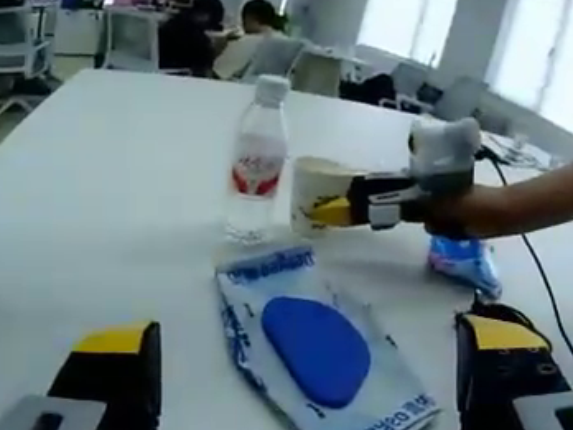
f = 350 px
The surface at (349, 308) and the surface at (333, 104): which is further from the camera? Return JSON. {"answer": "surface at (333, 104)"}
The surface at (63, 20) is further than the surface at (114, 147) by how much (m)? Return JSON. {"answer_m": 3.28}
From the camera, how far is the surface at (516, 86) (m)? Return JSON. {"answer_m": 2.25}
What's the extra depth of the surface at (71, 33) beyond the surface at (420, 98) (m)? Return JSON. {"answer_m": 1.27}
